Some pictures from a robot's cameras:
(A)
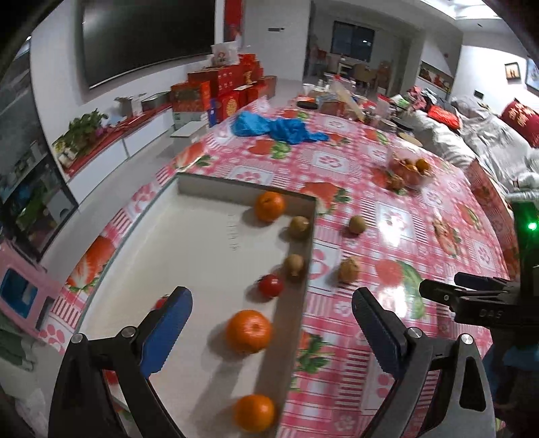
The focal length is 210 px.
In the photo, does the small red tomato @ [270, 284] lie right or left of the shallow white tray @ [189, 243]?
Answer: right
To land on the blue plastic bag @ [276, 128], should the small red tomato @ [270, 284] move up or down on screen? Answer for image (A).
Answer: up
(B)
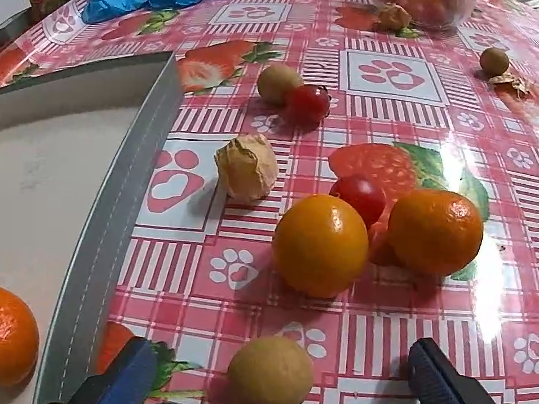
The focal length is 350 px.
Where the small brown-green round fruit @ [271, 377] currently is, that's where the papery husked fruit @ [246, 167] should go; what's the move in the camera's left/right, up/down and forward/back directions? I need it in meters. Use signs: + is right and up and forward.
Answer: [+0.011, -0.070, -0.044]
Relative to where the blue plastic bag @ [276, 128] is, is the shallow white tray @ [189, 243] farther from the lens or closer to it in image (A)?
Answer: closer
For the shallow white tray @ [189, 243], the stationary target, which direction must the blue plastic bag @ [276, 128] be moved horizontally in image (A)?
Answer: left
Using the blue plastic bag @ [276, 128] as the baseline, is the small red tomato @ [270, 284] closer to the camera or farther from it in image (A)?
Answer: closer
